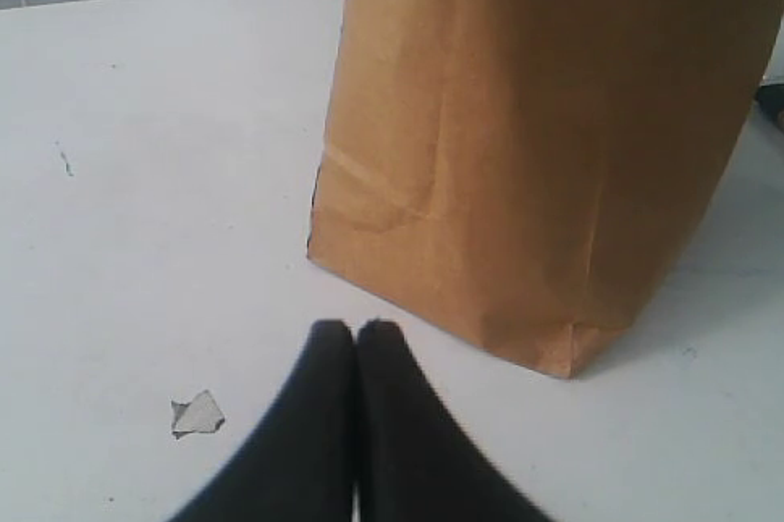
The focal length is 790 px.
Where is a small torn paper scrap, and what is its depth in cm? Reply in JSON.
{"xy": [196, 416], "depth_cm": 31.4}
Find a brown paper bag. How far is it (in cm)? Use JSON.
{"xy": [558, 91], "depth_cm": 27.3}
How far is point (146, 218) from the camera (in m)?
0.426
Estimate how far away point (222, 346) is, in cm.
34.7
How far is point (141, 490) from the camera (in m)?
0.285
